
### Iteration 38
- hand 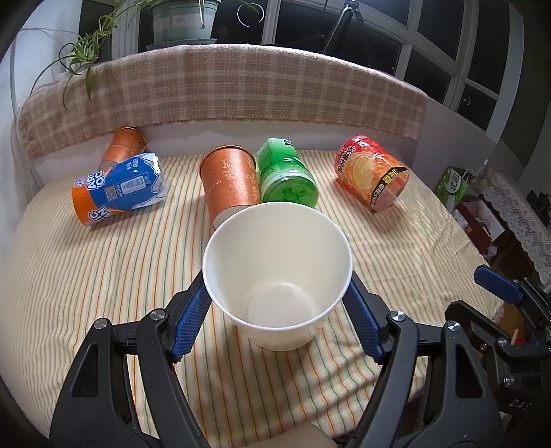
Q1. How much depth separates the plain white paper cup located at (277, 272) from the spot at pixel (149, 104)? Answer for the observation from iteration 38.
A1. 10.6 cm


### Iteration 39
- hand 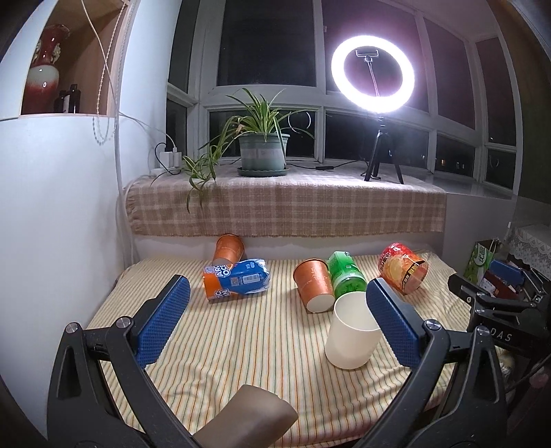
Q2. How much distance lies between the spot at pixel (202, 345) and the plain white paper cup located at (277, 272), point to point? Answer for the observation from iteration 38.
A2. 8.7 cm

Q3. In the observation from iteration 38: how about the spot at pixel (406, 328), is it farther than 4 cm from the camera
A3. yes

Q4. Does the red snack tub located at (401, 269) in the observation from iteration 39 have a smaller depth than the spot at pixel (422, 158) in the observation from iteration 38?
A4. yes

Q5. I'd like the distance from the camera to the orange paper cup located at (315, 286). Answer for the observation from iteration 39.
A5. 33.6 cm

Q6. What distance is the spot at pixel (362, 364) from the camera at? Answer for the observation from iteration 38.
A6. 13.9 cm

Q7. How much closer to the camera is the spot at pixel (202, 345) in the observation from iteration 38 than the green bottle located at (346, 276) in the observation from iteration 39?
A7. 20.6 cm

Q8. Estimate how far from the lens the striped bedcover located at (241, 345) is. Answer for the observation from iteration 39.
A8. 27.2 cm

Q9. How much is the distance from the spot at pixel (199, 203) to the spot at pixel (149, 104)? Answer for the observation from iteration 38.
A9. 19.2 cm

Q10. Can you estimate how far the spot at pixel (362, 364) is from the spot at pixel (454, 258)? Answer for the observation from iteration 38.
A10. 23.0 cm

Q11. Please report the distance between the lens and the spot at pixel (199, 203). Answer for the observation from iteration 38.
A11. 25.7 cm

